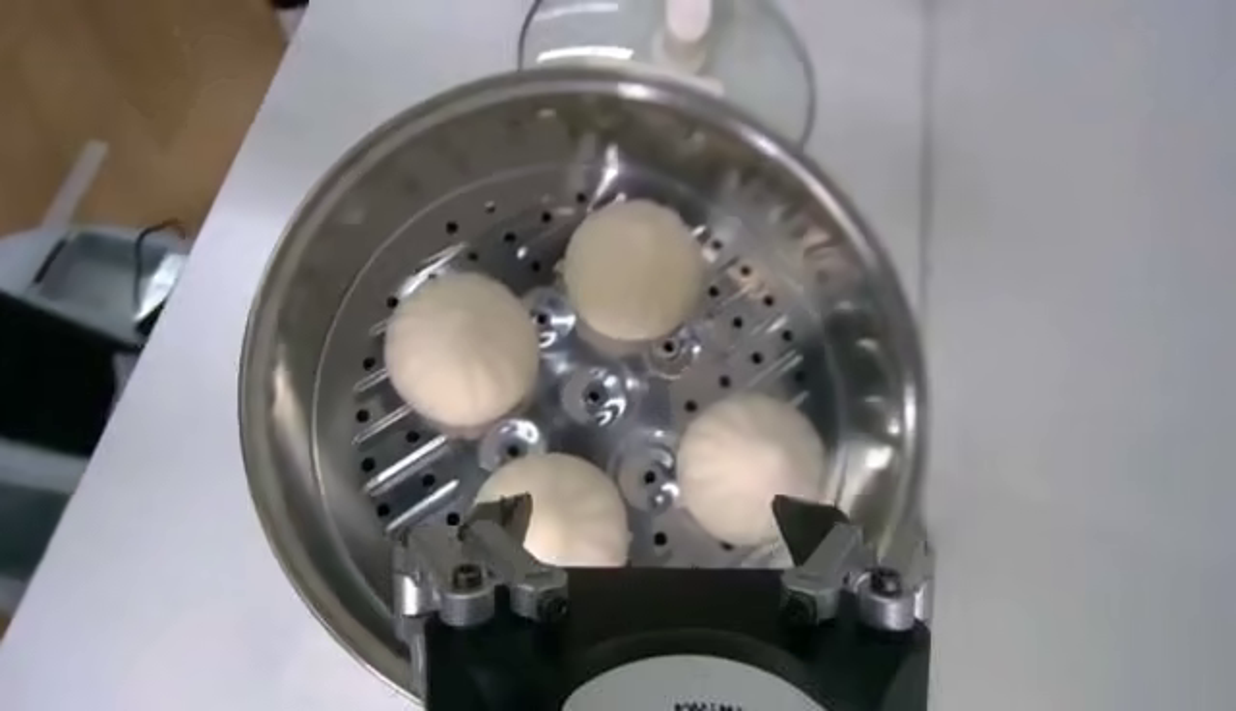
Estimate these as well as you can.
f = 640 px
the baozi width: 2.9 in
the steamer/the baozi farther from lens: the baozi
